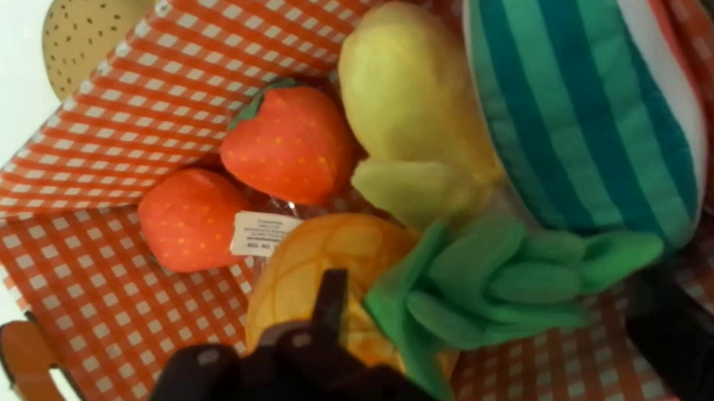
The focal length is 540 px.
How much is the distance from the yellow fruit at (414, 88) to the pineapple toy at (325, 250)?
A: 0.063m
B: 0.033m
A
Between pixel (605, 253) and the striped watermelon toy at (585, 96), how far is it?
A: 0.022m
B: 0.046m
B
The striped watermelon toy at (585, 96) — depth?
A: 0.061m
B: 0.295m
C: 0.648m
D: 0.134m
D
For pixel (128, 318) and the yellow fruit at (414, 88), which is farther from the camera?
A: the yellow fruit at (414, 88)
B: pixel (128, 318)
B
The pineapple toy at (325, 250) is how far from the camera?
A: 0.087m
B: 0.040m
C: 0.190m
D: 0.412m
C
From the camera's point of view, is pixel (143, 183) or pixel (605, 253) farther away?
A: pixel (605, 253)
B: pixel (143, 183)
B
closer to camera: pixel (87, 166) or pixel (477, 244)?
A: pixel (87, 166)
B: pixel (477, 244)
B
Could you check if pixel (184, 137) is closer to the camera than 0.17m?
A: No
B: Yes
A
